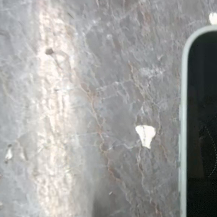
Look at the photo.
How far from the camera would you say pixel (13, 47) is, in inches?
5.0in.
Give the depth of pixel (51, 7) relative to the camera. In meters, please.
0.124m.
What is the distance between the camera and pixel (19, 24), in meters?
0.127m.
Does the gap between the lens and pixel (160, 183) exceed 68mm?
Yes.
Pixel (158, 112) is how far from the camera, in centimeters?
11.5cm.
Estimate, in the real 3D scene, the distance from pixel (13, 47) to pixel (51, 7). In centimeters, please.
2.3cm.
